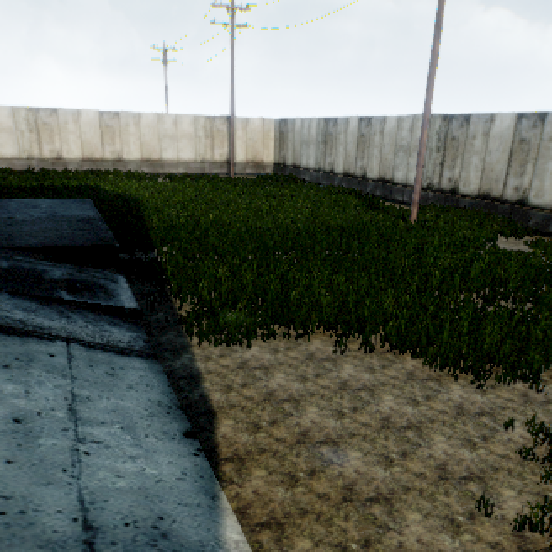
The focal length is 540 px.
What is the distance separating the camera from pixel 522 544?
12.7 feet

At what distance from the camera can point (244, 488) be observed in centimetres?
446

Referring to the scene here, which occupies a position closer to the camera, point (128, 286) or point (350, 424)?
point (350, 424)

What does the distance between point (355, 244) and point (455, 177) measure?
1034cm

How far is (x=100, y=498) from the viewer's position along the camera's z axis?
149 inches

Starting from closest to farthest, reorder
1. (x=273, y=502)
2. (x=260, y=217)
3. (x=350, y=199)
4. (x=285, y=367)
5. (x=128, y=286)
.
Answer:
(x=273, y=502)
(x=285, y=367)
(x=128, y=286)
(x=260, y=217)
(x=350, y=199)

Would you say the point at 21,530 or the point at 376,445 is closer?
the point at 21,530

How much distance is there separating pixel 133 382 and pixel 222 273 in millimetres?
4285

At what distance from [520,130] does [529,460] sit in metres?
17.1

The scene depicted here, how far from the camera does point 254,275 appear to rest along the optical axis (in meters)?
10.5

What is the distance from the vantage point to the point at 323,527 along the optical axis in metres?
3.99

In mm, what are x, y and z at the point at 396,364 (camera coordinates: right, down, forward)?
(1659, 1247, 7355)

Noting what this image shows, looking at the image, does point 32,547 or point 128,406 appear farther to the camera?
point 128,406

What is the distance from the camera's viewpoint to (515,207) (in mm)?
19770

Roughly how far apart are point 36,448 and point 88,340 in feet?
9.82

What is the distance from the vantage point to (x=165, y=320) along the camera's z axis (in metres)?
8.60

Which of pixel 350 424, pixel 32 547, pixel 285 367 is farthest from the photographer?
pixel 285 367

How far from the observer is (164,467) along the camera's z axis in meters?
4.51

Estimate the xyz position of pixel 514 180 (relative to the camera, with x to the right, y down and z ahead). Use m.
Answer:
(8.38, -3.18, 19.93)

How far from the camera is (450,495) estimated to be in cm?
446

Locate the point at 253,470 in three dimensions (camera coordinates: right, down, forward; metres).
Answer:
(-0.22, 1.80, 4.74)

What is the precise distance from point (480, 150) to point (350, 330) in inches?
619

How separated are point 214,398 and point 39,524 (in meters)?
2.98
